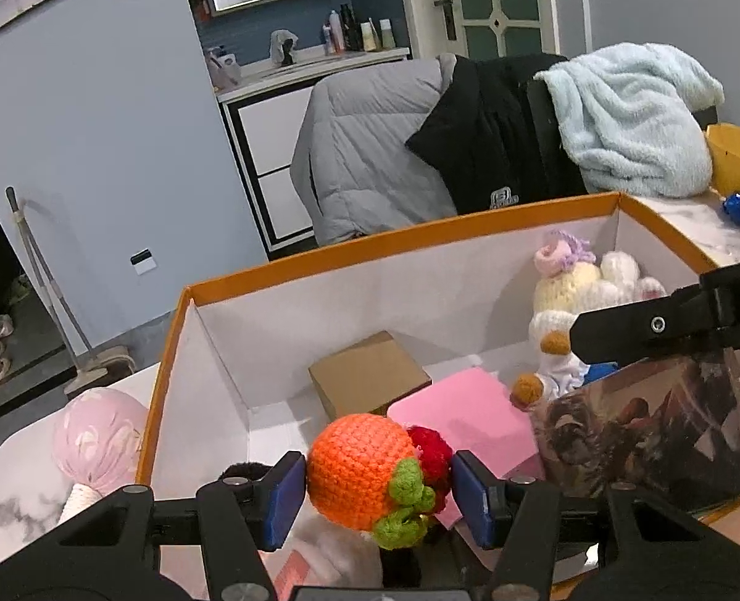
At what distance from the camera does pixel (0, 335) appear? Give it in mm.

Maybe 2127 millimeters.

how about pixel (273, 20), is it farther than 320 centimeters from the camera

Nope.

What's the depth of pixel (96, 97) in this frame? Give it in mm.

I'd say 1261 millimeters.

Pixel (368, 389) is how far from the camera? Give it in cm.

26.9 centimeters.

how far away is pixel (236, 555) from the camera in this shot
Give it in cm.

About 6.7 centimeters.

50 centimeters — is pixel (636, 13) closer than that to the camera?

Nope.

